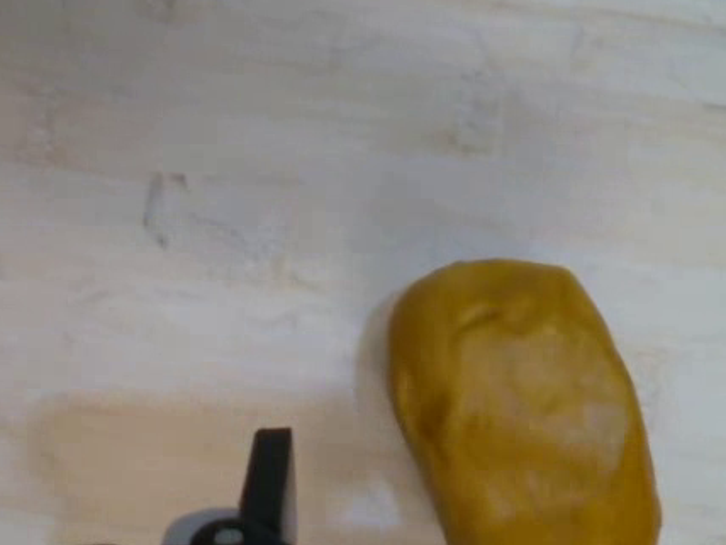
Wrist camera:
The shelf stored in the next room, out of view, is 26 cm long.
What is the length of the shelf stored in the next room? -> 26 cm
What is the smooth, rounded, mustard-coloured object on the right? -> It appears to be a soft, dough-like lump, although its exact identity is not certain.
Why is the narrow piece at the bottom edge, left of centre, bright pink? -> The narrow piece at the bottom edge is not bright pink; it is black.
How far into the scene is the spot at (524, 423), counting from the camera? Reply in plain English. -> Roughly 241 mm from the viewpoint.
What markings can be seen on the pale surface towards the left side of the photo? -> The pale surface bears small dark scuff marks towards the left side.
